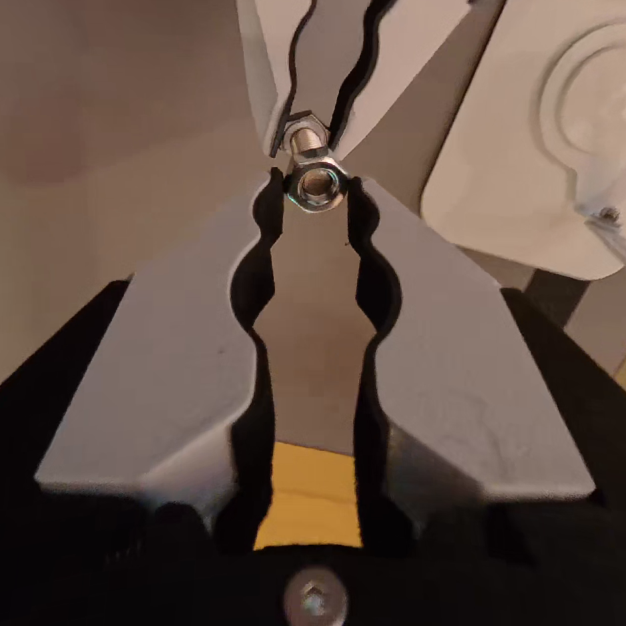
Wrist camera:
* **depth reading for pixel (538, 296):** 38 cm
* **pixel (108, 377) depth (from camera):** 8 cm
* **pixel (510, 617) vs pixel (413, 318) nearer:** Pixel (510, 617)
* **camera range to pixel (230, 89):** 28 cm
